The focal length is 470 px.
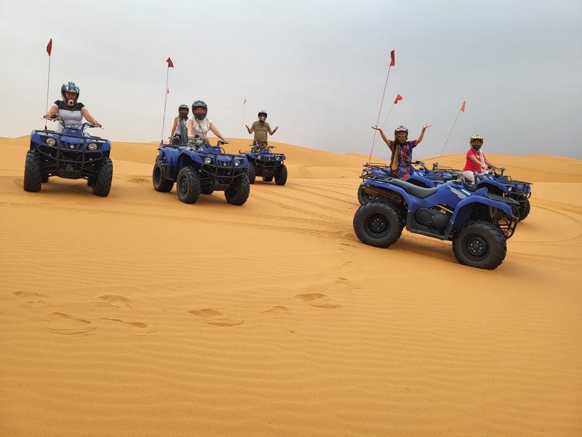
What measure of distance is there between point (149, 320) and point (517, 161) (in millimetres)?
38364

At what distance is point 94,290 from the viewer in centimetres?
406

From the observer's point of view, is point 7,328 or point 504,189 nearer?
point 7,328

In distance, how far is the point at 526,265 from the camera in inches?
303

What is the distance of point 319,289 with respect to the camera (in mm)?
4848

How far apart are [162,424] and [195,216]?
6269 millimetres

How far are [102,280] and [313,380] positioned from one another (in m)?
2.35

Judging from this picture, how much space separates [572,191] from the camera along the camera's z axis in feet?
66.8

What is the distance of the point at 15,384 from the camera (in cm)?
257

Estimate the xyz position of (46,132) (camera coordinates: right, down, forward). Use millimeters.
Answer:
(-4609, -1614, 8867)

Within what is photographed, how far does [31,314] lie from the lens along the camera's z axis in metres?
3.45

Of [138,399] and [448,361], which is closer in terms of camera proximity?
[138,399]

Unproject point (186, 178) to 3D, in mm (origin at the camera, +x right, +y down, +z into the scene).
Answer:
(-2183, -844, 9820)

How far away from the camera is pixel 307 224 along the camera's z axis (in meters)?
9.32

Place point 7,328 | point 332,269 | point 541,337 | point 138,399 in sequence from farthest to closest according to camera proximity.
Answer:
1. point 332,269
2. point 541,337
3. point 7,328
4. point 138,399

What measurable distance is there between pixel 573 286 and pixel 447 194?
2.11 metres

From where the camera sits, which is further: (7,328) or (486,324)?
(486,324)

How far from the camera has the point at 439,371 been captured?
10.9ft

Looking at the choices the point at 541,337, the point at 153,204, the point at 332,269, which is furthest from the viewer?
the point at 153,204

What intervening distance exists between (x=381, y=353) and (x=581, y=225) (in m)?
12.4

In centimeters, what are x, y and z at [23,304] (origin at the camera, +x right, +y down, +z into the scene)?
(-206, 66, 361)

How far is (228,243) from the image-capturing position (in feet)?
21.4

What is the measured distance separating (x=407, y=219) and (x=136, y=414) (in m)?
5.54
